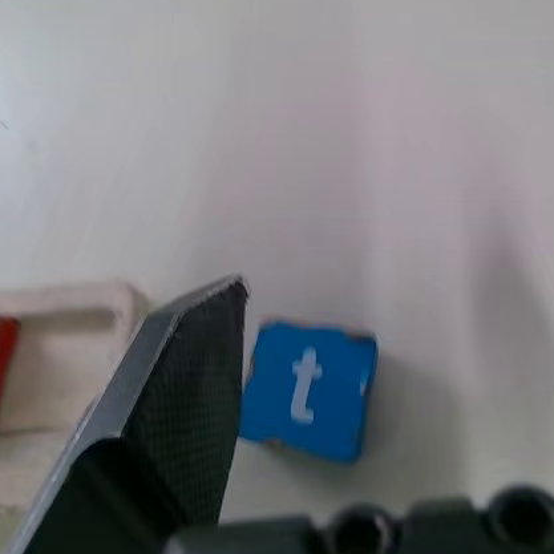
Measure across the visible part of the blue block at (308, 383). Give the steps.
Real size ≈ 2.9 cm
Edge pixels: (298, 448), (318, 329)
Size in the image = √((318 - 298)² + (448 - 329)²) = 121 px
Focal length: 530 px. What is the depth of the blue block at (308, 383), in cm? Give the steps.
Depth = focal length · real size / size in the image = 530 · 2.9 / 121 = 12.7 cm
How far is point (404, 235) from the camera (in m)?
0.155
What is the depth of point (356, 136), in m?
0.170
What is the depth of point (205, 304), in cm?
8.4
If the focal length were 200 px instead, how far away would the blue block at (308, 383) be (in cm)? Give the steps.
Depth = focal length · real size / size in the image = 200 · 2.9 / 121 = 4.8 cm
